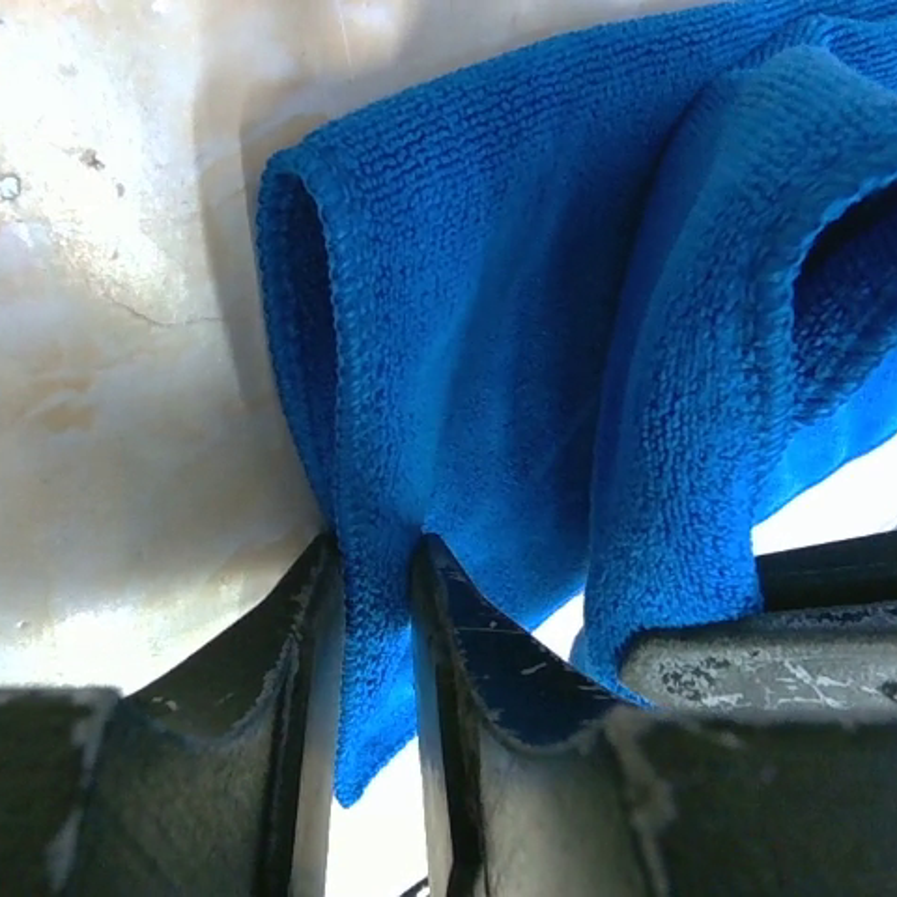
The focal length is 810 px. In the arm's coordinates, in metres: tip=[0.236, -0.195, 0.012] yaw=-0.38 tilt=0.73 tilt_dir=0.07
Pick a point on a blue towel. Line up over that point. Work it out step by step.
Blue towel: at (615, 251)
Spot straight below the gripper: (374, 553)
Offset right in the picture ~ 0.051 m
Offset up in the picture ~ 0.047 m
Picture right, in the arm's axes = (cos(yaw), sin(yaw)) = (cos(-0.38), sin(-0.38)) = (0.929, -0.371)
Picture up, in the arm's axes = (-sin(yaw), cos(yaw)) = (0.371, 0.929)
Move = offset right * picture right + offset up * picture up = 0.051 * (0.929, -0.371) + 0.047 * (0.371, 0.929) = (0.065, 0.025) m
Goal = tip + move = (0.236, -0.195) + (0.065, 0.025) = (0.301, -0.170) m
Distance to move = sqrt(0.065**2 + 0.025**2) = 0.070 m
Already lined up (within 0.02 m)? 0.070 >= 0.02, so no
